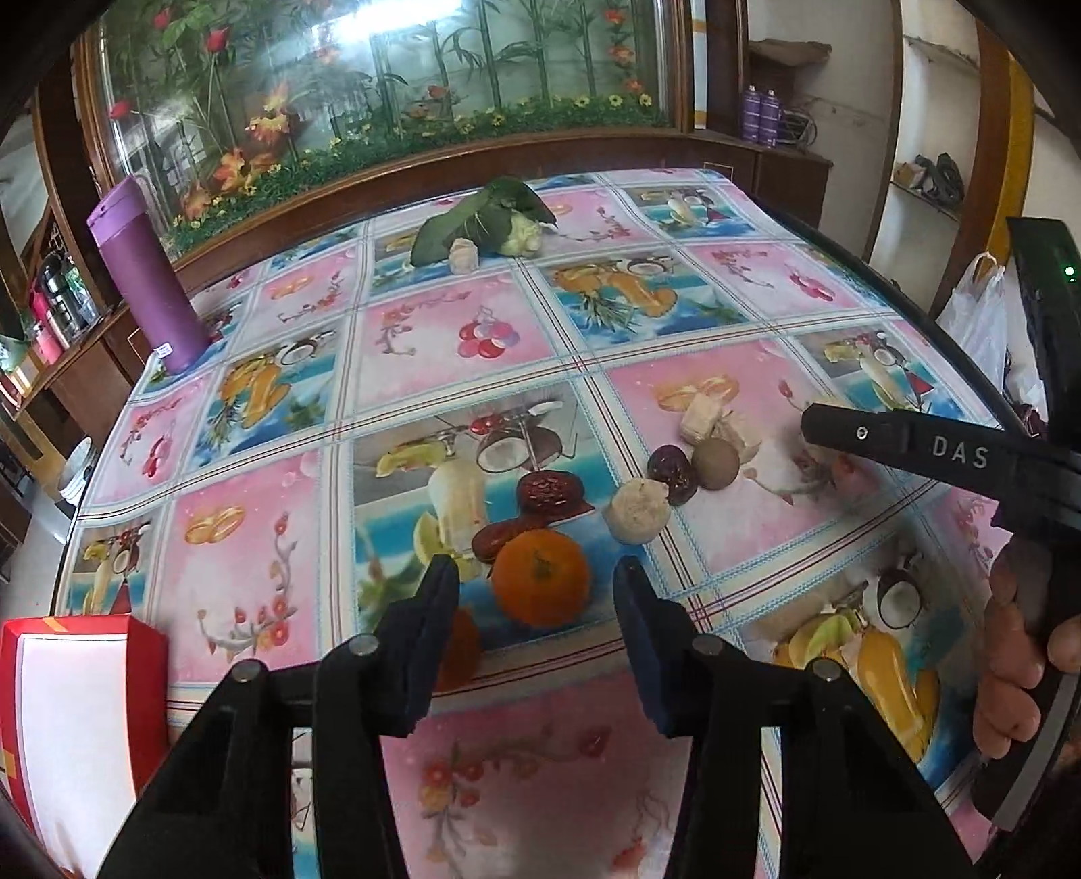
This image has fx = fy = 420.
Operator: Trimming the picture from its right side, which would disappear sooner: the purple flask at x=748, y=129 or the orange at x=542, y=572?
Robot: the purple flask
Operator: If a function returns true when its first argument is farther from the camera, does `check(the orange at x=542, y=572, the purple flask)` return true?
Robot: no
Operator: If the orange at x=542, y=572 slides left in the image, does the sideways gap between it and the purple flask get smaller?
Robot: no
Operator: If the camera may only move in a straight line, which of the purple flask or the orange at x=542, y=572 is the shorter trip to bump?
Robot: the orange
